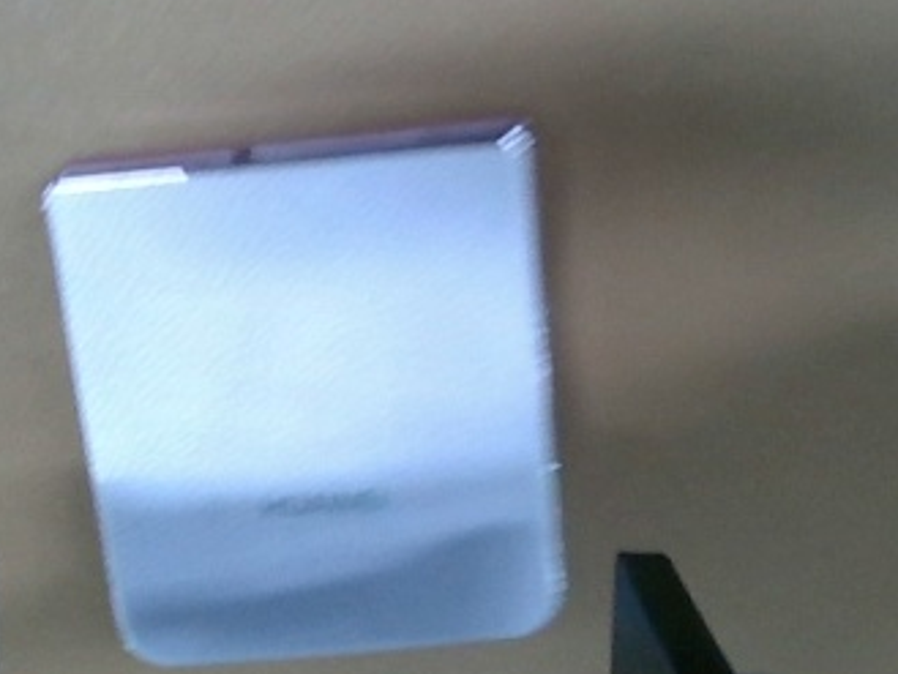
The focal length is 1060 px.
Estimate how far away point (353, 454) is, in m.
0.169
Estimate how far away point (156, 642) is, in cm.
18.0
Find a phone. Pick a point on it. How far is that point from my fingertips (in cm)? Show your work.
Where the fingertips would meet: at (314, 579), depth ≈ 16.4 cm
Phone: at (307, 320), depth ≈ 16.5 cm
Forward = object depth - fingertip depth = 16.5 - 16.4 = 0.1 cm
Right of the fingertips ≈ -0.1 cm
Down from the fingertips ≈ -4.0 cm
Straight-line distance = sqrt(forward^2 + right^2 + down^2) = sqrt(0.1^2 + (-0.1)^2 + (-4.0)^2) = 4.0 cm
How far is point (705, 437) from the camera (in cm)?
18.3
